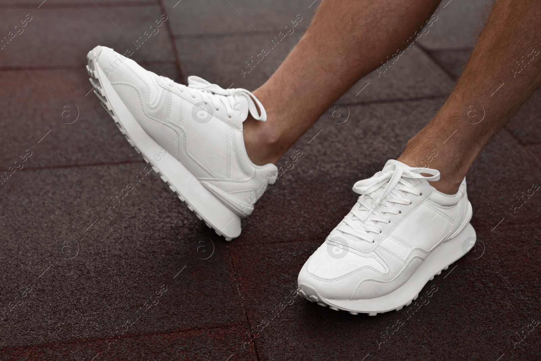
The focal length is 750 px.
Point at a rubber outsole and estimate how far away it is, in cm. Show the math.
Pixel: (132, 143)
Edge pixels: (86, 55), (226, 240)
Apparent size = sqrt((226 - 86)^2 + (240 - 55)^2) = 232 px
Real size ≈ 27.4 cm
Depth = focal length * real size / apparent size = 750 * 27.4 / 232 = 88.6 cm
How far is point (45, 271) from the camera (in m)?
0.877
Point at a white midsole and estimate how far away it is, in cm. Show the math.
Pixel: (172, 168)
Edge pixels: (94, 69), (236, 236)
Apparent size = sqrt((236 - 94)^2 + (236 - 69)^2) = 219 px
Real size ≈ 26.2 cm
Depth = focal length * real size / apparent size = 750 * 26.2 / 219 = 89.7 cm
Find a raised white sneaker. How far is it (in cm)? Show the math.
Pixel: (187, 135)
Edge pixels: (94, 47), (254, 202)
Apparent size = sqrt((254 - 94)^2 + (202 - 47)^2) = 223 px
Real size ≈ 26.4 cm
Depth = focal length * real size / apparent size = 750 * 26.4 / 223 = 88.8 cm
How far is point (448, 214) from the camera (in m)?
0.864
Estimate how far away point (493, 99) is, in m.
0.811
